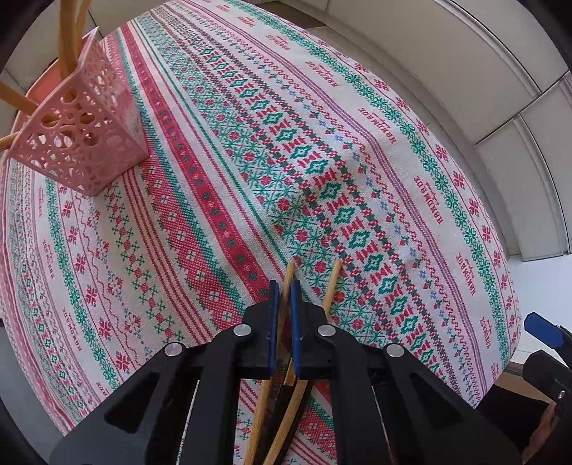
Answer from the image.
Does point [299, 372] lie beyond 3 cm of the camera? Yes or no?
yes
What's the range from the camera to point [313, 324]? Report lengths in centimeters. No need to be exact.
Around 8 cm.
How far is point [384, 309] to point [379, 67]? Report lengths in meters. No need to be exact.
Roughly 0.83 m.
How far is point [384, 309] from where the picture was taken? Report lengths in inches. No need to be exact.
Approximately 5 in.
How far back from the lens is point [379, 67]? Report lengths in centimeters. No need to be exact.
About 57 cm from the camera.
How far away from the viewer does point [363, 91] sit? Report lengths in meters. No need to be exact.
0.16 m or so.
